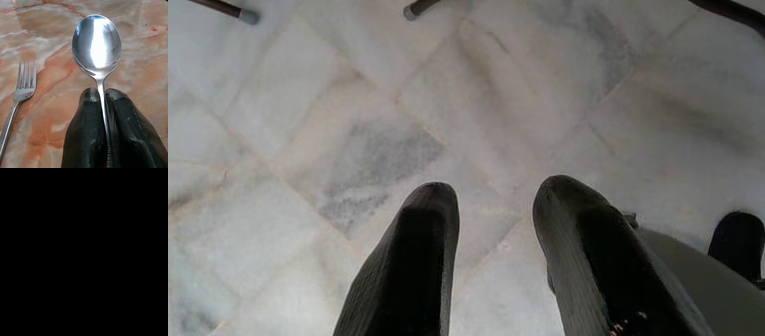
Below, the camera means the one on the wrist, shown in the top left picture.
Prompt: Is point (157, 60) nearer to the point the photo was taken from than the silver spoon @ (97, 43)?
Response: No.

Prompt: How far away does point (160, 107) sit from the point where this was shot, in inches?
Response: 5.4

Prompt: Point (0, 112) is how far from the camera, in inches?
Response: 6.0

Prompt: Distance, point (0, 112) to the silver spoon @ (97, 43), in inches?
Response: 4.5

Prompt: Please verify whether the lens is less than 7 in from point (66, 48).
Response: No.

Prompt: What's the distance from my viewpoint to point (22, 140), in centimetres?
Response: 12.8

